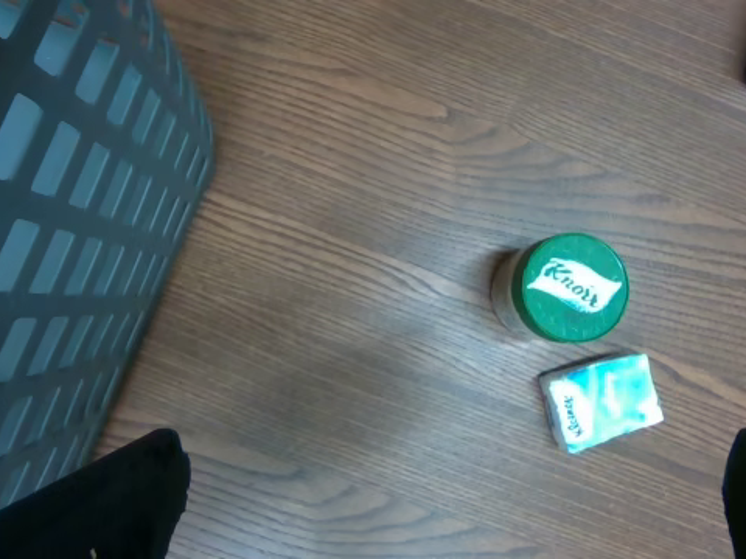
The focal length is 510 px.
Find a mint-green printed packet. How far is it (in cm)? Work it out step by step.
Position in the image: (602, 398)
Endpoints: (549, 416), (652, 387)
Span in the image = √((652 − 549)² + (416 − 387)²) = 107 px
Real span ≈ 7.6 cm
Depth = focal length × real span ÷ span in the image = 510 × 7.6 ÷ 107 = 36.2 cm
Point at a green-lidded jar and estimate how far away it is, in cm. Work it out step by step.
Position in the image: (560, 281)
Endpoints: (560, 235), (560, 340)
Span in the image = 340 − 235 = 105 px
Real span ≈ 6.2 cm
Depth = focal length × real span ÷ span in the image = 510 × 6.2 ÷ 105 = 30.1 cm
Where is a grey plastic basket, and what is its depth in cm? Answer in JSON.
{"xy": [73, 129], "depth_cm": 17.8}
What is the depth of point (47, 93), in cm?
15.9
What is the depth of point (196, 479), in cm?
34.8
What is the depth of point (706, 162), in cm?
40.1
